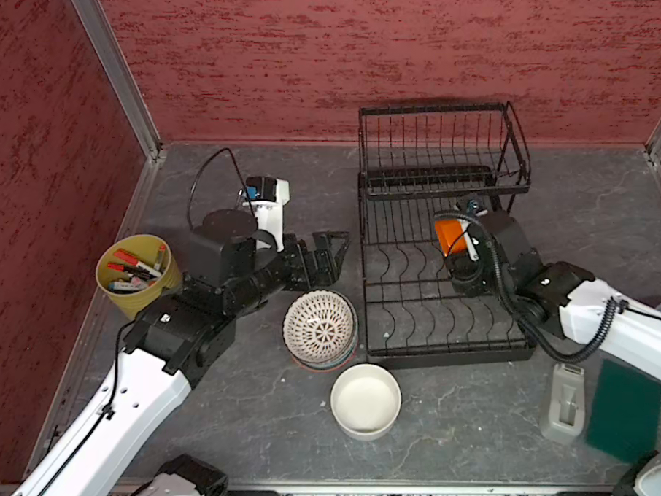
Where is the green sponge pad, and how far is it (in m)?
(624, 416), 0.852 m
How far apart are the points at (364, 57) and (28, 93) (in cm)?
59.2
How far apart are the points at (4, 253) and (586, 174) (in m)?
1.115
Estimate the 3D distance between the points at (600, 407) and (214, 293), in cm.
66.6
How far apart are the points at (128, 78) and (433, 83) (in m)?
0.647
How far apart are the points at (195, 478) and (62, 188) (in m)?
0.564
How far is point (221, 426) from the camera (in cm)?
83.8
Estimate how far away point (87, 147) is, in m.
1.013
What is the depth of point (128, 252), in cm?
88.9
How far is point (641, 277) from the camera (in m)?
1.021
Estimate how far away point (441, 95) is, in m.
1.154
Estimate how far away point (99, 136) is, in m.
1.056
